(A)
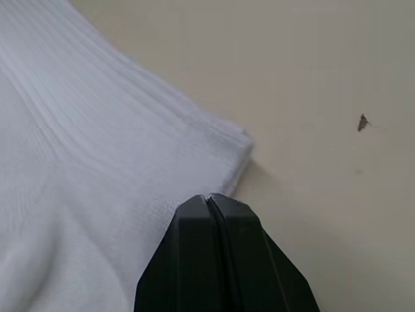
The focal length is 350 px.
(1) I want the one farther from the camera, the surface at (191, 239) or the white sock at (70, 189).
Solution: white sock at (70, 189)
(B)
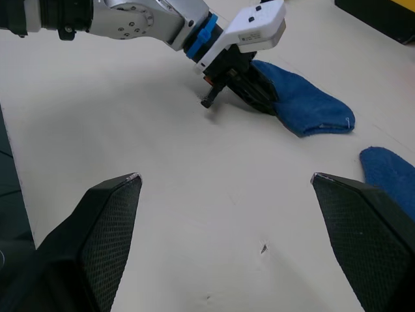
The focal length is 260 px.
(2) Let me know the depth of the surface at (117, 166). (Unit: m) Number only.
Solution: 0.26
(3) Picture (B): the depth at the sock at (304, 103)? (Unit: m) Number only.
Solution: 0.34
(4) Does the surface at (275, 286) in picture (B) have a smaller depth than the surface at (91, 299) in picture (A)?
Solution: nope
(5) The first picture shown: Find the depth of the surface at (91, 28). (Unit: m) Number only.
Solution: 0.14
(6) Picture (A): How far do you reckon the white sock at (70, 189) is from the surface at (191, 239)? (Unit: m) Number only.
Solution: 0.05
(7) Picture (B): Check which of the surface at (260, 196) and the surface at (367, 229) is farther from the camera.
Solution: surface at (260, 196)
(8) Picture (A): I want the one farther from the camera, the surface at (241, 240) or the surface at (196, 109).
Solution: surface at (196, 109)
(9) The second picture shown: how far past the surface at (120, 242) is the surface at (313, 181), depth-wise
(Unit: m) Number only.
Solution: 0.03
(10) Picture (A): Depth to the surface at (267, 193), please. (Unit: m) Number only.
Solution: 0.11
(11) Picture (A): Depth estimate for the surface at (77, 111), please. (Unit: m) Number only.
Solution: 0.12
